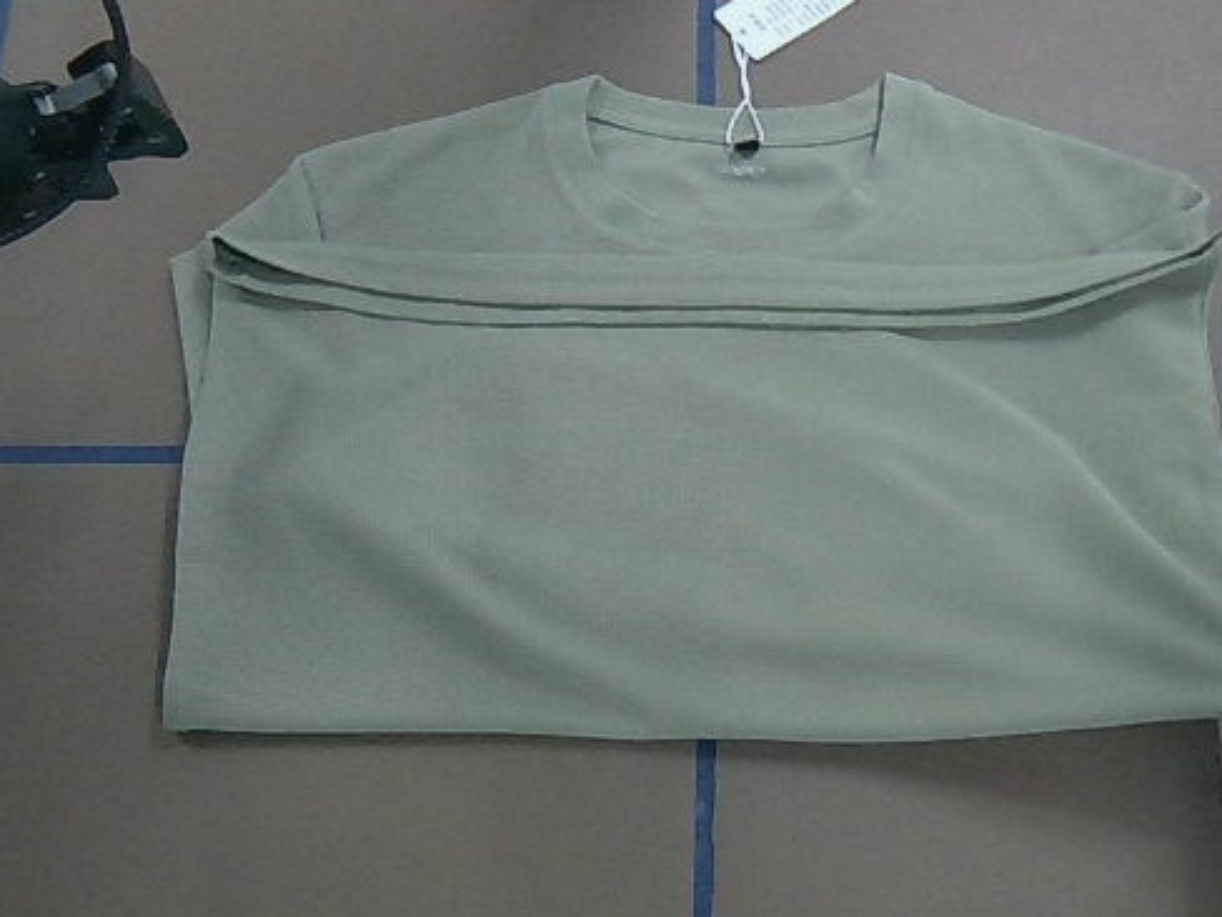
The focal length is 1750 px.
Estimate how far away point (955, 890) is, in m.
0.82
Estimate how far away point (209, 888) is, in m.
0.82
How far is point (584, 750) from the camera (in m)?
0.85
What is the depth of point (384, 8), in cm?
99.2
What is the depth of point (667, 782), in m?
0.84
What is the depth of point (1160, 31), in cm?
99.4
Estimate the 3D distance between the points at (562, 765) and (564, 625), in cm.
6.8
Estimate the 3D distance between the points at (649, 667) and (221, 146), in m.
0.40
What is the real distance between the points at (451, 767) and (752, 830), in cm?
14.7
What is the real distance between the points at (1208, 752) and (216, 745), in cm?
47.8
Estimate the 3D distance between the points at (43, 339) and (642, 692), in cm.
38.0
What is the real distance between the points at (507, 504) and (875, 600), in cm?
18.8
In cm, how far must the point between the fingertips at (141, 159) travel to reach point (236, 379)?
11.6
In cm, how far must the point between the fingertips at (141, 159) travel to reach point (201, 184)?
14.0
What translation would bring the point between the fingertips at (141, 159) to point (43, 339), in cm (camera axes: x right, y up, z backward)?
-8.8, -6.4, -10.6
